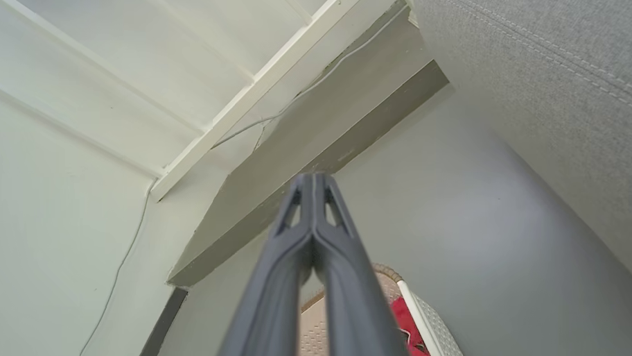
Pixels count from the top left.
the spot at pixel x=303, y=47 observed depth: 76.2 centimeters.
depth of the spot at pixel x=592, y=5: 20.1 centimeters.
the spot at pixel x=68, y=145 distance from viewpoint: 83.3 centimeters.
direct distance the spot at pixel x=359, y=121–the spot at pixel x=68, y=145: 74.0 centimeters.
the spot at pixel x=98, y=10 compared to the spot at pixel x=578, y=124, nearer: The spot at pixel x=578, y=124.
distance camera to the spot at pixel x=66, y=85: 81.6 centimeters.
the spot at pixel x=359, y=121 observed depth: 75.7 centimeters.
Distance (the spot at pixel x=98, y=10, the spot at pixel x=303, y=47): 57.8 centimeters.
